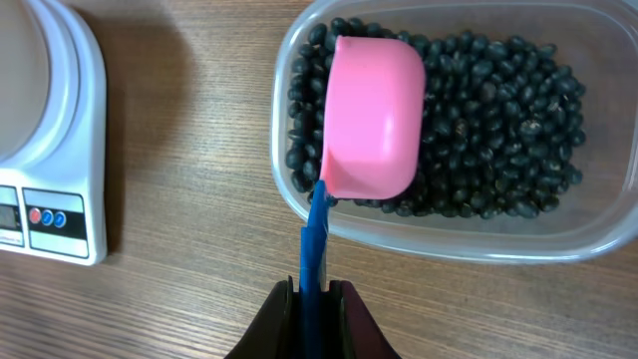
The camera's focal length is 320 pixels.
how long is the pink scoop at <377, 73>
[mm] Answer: Best guess, 65 mm.
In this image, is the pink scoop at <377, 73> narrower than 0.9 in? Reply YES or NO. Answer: NO
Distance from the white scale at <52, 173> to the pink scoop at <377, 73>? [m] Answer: roughly 0.275 m
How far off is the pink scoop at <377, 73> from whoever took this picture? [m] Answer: The depth is 0.126 m.
